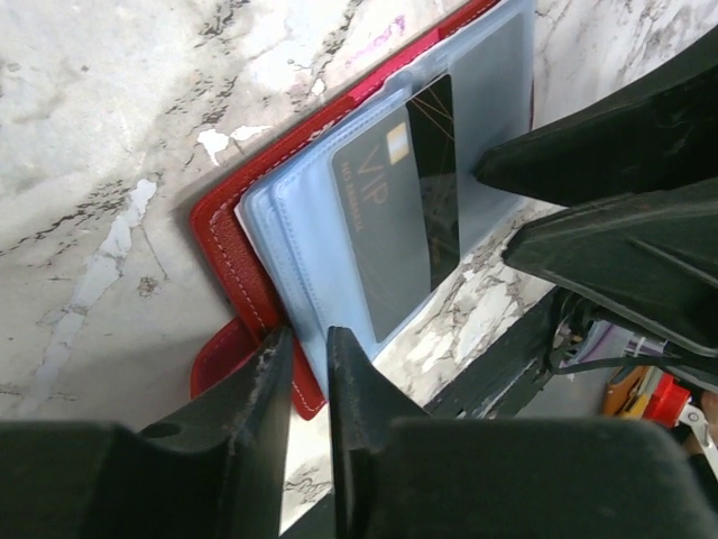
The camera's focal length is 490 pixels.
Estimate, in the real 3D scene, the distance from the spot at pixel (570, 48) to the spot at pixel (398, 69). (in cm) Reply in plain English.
It comes to 13.1 cm.
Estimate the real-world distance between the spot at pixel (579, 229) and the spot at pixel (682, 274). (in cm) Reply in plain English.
Roughly 4.4 cm in a straight line.
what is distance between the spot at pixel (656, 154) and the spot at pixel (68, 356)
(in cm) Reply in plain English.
Straight line: 20.5 cm.
